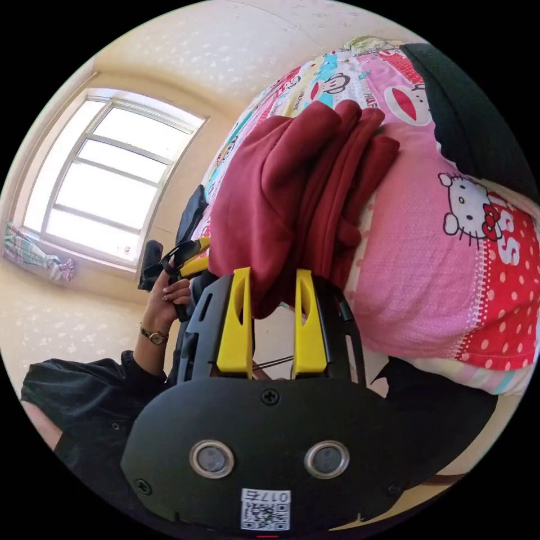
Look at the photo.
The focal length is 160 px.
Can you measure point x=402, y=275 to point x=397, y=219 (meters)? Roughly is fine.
0.06

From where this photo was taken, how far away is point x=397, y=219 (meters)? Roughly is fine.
0.12

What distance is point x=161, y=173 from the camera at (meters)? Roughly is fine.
1.28

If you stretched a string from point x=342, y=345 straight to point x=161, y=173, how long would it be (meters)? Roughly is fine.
2.09

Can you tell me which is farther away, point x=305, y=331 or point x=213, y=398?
point x=305, y=331

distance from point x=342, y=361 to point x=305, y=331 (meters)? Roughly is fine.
0.02

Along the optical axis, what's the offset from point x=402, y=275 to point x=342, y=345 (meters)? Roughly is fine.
-0.04

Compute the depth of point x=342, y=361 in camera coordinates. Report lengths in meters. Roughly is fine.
0.06

